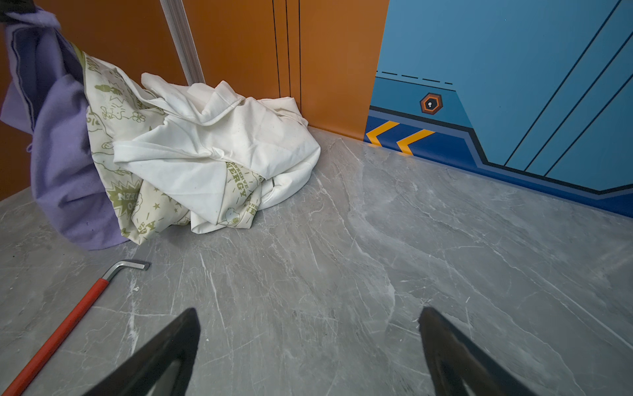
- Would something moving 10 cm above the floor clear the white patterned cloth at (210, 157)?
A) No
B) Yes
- A
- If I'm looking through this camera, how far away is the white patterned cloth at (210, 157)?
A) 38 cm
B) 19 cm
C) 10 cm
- A
